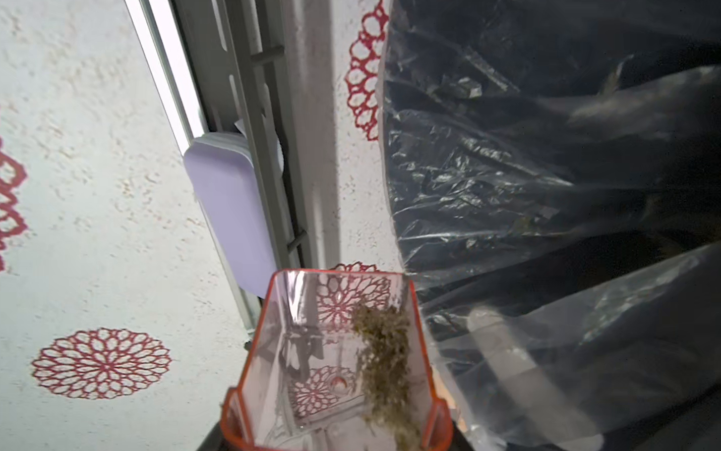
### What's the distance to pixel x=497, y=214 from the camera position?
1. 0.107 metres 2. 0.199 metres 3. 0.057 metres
2

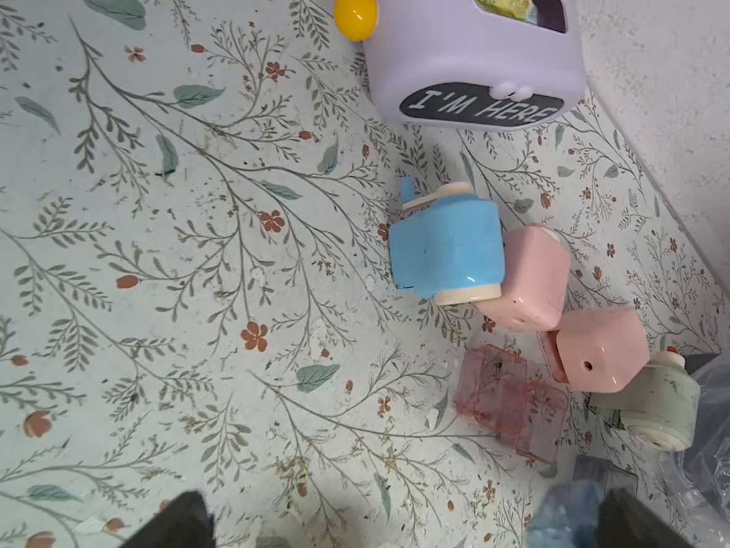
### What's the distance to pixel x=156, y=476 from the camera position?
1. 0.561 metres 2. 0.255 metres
2

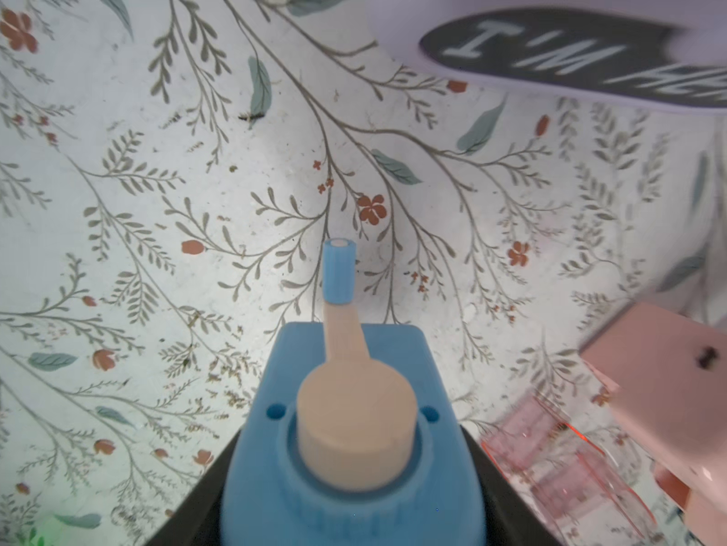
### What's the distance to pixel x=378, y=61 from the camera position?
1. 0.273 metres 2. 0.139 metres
2

